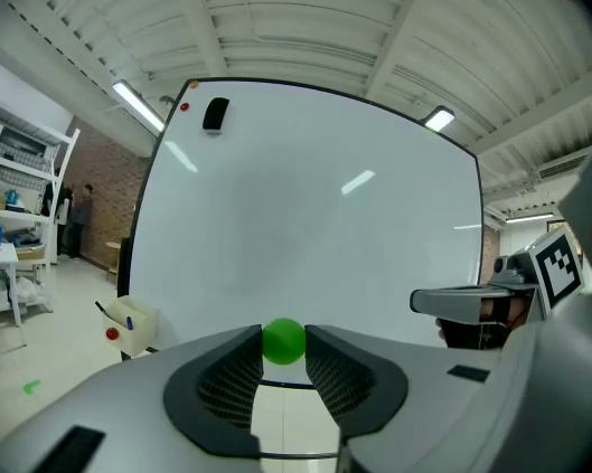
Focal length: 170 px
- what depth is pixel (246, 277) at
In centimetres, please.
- 38.2cm, roughly.
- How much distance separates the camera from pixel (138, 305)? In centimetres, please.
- 32.7cm or so.
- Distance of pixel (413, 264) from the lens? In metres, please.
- Roughly 0.432m from the viewpoint.
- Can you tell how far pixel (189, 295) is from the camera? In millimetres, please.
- The depth is 362mm.
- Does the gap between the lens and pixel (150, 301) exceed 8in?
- yes
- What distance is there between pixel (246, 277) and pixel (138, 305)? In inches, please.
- My estimate is 12.7in.
